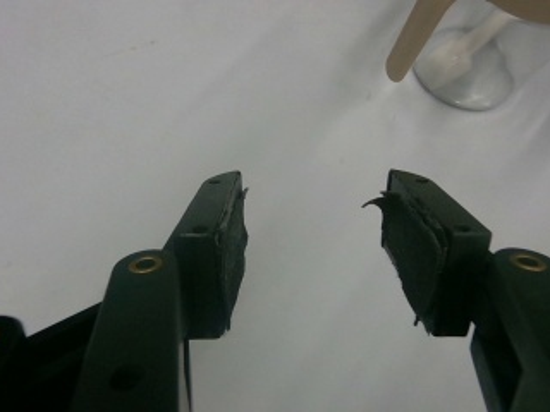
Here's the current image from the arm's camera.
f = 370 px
- nearest pick (the point at (370, 31), the point at (435, 213)): the point at (435, 213)
- the point at (454, 93) distance from viewpoint: 250 mm
- the point at (256, 263) vs the point at (392, 84) nearer camera: the point at (256, 263)
- true distance the point at (392, 84) to the point at (279, 385): 204 mm
- line length the point at (435, 213) to the point at (256, 263): 137 mm
- the point at (30, 121) observed depth: 233 mm
